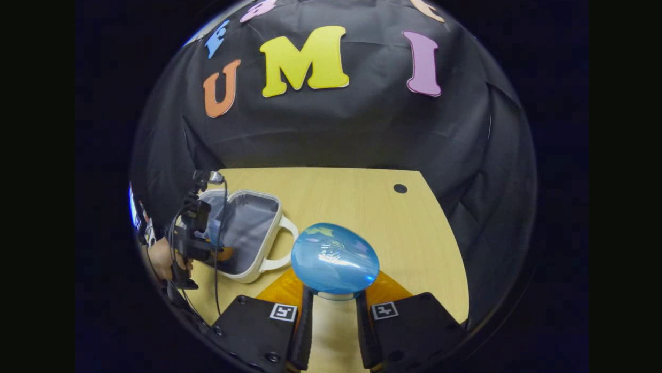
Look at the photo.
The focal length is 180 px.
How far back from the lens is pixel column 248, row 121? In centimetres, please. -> 65.3 centimetres
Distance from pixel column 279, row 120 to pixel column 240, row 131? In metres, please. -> 0.194 metres
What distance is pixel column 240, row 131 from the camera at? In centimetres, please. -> 67.8 centimetres
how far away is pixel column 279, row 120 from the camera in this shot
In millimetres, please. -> 660 millimetres
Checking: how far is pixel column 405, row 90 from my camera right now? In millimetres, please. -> 535 millimetres
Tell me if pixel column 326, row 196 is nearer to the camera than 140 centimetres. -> yes
